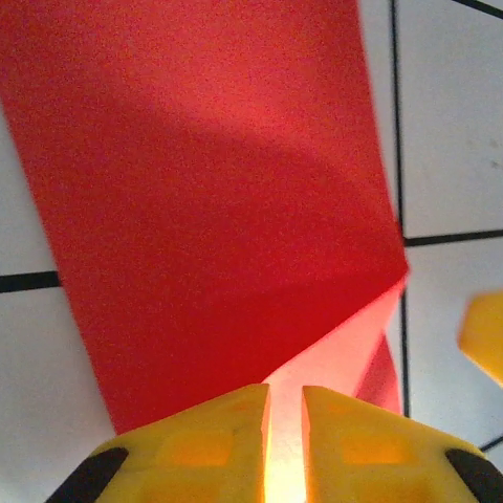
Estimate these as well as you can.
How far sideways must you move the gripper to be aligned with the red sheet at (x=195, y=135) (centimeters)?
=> That's 2.5 cm left.
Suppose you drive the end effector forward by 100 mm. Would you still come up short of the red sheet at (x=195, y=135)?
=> No
